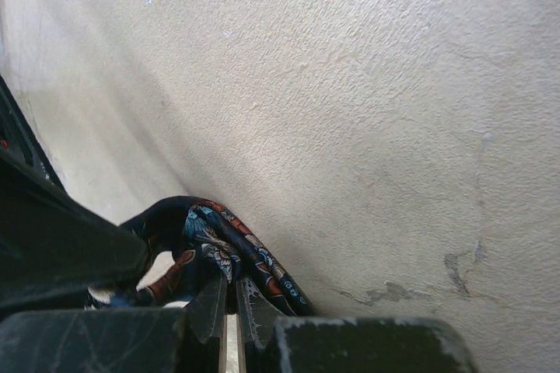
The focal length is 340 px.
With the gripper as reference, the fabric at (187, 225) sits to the left.
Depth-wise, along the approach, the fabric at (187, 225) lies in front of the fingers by 1.2 cm.
